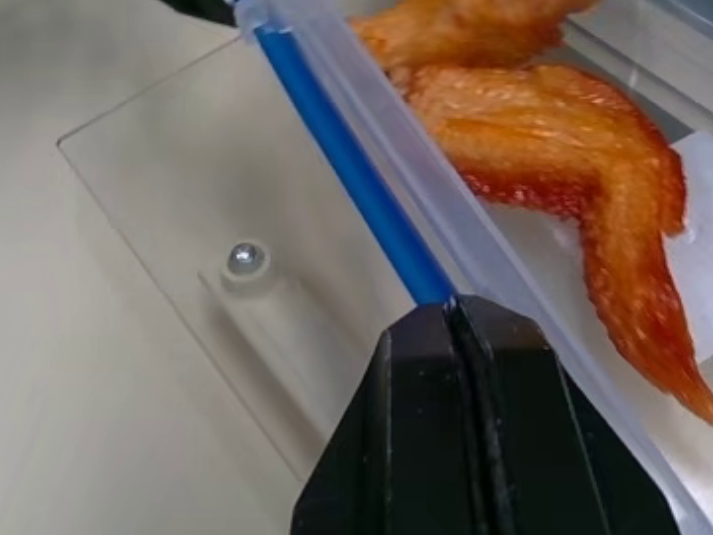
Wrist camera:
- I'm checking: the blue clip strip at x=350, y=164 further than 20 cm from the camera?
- No
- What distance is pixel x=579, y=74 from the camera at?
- 18.3 cm
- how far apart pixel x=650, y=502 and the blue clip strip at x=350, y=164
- 7.7 cm
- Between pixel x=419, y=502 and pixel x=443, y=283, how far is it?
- 5.2 cm
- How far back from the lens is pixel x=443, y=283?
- 11.0 cm
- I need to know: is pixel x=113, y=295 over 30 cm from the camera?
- No
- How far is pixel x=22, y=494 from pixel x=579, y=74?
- 16.8 cm
